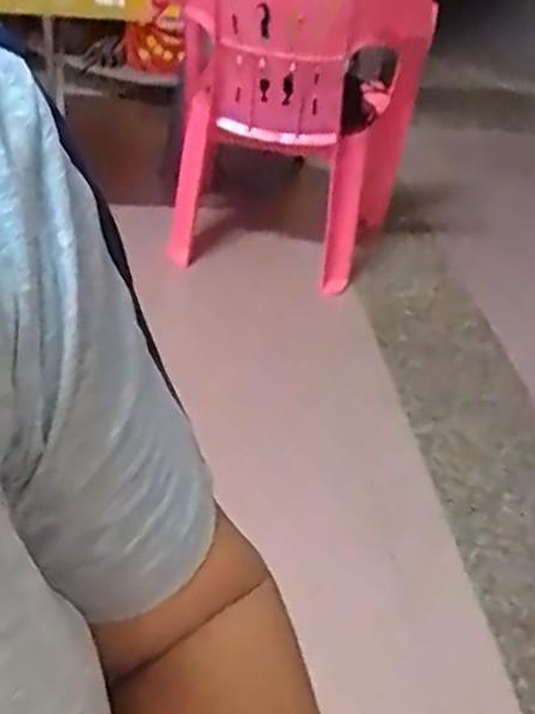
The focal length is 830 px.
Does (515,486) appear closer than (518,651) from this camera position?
No

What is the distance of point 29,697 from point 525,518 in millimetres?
1186

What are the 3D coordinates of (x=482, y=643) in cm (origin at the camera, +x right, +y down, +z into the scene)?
(28.5, 38.1, 111.5)

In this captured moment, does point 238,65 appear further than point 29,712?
Yes

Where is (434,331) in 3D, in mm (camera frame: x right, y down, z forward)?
(315, -48, 1598)

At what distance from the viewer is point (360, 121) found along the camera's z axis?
4.978 ft

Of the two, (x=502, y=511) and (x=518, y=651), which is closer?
(x=518, y=651)

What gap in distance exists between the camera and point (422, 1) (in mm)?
1222

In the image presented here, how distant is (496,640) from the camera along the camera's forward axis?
1.11 metres

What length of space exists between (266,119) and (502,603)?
0.86 m

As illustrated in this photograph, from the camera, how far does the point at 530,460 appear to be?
4.424 feet

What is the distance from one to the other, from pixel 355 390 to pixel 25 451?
4.290ft

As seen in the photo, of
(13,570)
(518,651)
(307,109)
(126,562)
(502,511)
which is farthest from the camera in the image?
(307,109)

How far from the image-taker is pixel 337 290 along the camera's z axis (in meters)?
1.64

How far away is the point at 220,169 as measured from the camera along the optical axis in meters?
1.97

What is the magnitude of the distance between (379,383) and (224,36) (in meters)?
0.64

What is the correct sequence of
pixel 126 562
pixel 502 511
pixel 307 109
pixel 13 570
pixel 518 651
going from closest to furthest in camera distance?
pixel 13 570 → pixel 126 562 → pixel 518 651 → pixel 502 511 → pixel 307 109

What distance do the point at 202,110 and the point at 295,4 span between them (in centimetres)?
31.9

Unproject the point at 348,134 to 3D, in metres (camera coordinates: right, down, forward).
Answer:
(0.149, -0.412, 1.561)

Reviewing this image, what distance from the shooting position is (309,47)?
132.1cm

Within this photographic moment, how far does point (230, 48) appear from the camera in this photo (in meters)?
1.34

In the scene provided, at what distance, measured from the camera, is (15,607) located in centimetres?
20.7

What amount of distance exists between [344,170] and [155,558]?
4.443 ft
